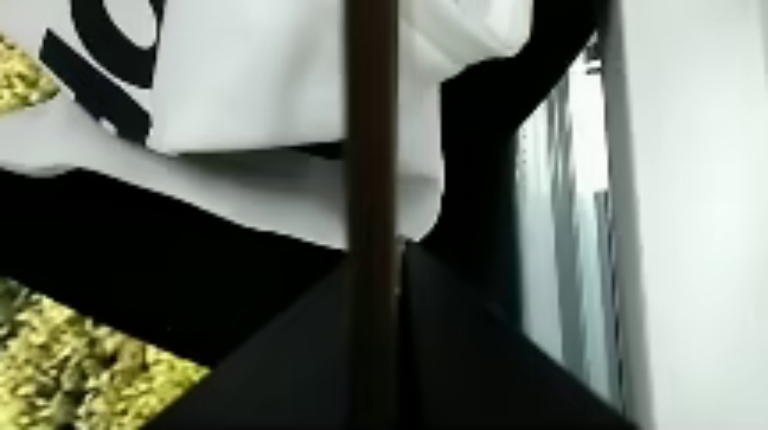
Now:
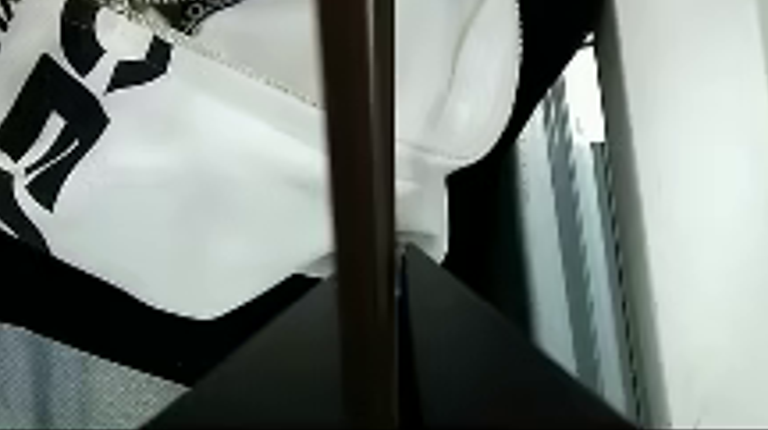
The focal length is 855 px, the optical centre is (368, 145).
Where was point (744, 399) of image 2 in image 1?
[729, 392]
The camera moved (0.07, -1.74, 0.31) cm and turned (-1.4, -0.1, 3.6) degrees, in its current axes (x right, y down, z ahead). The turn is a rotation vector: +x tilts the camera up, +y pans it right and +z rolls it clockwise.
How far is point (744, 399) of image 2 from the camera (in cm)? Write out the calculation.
Same point in image 1: (729, 392)
Lens distortion: small
Without the rotation = (729, 392) rotated by (1.4, 0.1, -3.6) degrees = (743, 347)
Shift in y = 347 − 399 = -52 px
Pixels from centre = 347 − 145 = 202 px
Depth = (focal length × move down − pixels from centre × move ahead) / shift = (855 × (-1.74) − 202 × 0.31) / (-52) = (-1487.7 − 62.62) / (-52) = -1550.32 / (-52) = 29.8 cm
